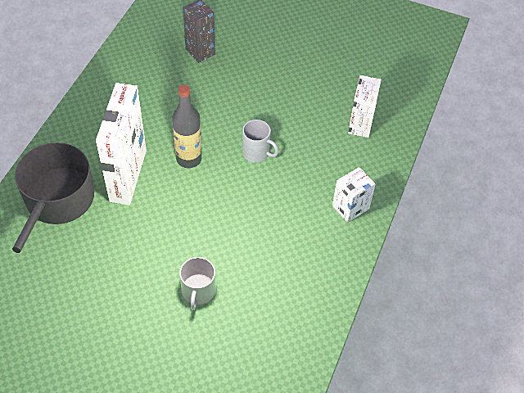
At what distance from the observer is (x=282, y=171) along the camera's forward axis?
2.373 meters

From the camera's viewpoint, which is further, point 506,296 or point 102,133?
point 506,296

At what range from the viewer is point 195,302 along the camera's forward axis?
2096 mm

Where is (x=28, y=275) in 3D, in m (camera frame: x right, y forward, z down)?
(-0.620, 2.155, 0.210)

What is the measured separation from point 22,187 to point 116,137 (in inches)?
14.78

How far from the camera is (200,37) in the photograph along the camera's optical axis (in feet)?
8.269

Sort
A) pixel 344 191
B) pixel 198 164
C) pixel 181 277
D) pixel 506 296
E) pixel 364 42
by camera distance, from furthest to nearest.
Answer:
pixel 506 296
pixel 364 42
pixel 198 164
pixel 344 191
pixel 181 277

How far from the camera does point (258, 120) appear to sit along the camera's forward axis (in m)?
2.349

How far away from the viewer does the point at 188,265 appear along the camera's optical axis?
211.1 centimetres

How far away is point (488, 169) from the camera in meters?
3.247

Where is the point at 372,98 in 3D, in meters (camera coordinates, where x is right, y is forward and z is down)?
(0.318, 2.325, -0.280)

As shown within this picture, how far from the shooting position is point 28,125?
3.305 m

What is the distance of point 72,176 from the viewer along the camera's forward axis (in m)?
2.336

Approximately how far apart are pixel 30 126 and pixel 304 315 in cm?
169.7

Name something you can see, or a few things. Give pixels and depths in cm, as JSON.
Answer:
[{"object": "pot", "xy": [53, 182], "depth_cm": 232.1}, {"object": "mug", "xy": [259, 147], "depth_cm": 233.2}]

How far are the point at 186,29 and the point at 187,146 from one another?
0.469m

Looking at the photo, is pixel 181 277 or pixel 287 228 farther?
pixel 287 228

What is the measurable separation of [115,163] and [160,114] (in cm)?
39.4
